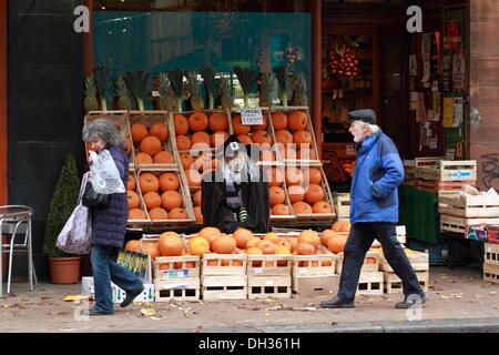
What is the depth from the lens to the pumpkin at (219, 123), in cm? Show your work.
Edge pixels: (218, 112), (218, 131)
Real span parallel to the image plane ≈ 25.0 cm
Span in pixels = 131 - 112 = 19 px
Focal length ≈ 1020 px
Depth = focal length × real span / span in pixels = 1020 × 25.0 / 19 = 1342.1 cm
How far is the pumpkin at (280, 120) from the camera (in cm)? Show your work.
Edge pixels: (279, 111), (279, 130)
Real span parallel to the image plane ≈ 24.2 cm
Span in pixels = 130 - 111 = 19 px
Depth = focal length × real span / span in pixels = 1020 × 24.2 / 19 = 1299.2 cm
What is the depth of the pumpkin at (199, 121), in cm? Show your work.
Edge pixels: (187, 121), (208, 121)
Real span parallel to the image plane ≈ 26.4 cm
Span in pixels = 208 - 187 = 21 px
Depth = focal length × real span / span in pixels = 1020 × 26.4 / 21 = 1282.3 cm
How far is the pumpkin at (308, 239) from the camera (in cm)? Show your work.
Edge pixels: (297, 236), (320, 241)
Real span parallel to the image plane ≈ 26.5 cm
Span in pixels = √((320 - 297)² + (241 - 236)²) = 24 px
Depth = focal length × real span / span in pixels = 1020 × 26.5 / 24 = 1126.2 cm
